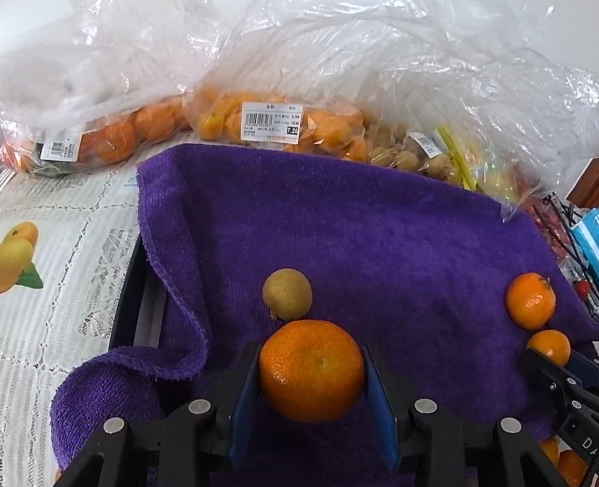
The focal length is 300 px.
What's the camera's distance to the dimpled round mandarin at (311, 370)? (in cm)
Answer: The dimpled round mandarin at (311, 370) sits about 9.1 centimetres away.
Distance of pixel (391, 244) from the lens? (in cm)
Answer: Estimated at 20.8 centimetres.
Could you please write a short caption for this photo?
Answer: A robotic gripper reaches for an orange citrus fruit on a purple towel.
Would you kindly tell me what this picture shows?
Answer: A black gripper is positioned around an orange citrus fruit on a purple towel, with a small brown round fruit nearby, more orange fruits to the right and bags of produce behind.
Guess how far pixel (214, 223) is from the lens. (in cm)
Answer: That's 18.2 centimetres.
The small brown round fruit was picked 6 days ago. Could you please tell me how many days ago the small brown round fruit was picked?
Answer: The small brown round fruit was picked 6 days ago.
Which has more distance from the camera: pixel (271, 348) or pixel (140, 214)?
Answer: Pixel (140, 214) is the farther one.
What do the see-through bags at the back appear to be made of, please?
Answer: Clear plastic
